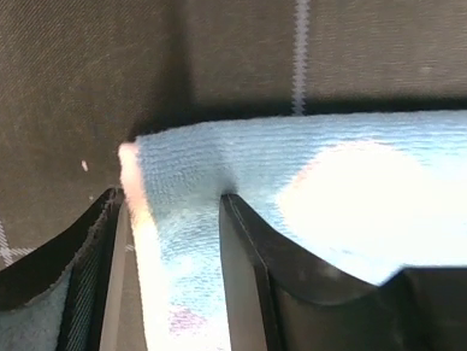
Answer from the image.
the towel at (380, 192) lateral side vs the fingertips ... Right
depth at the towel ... 0.151 metres
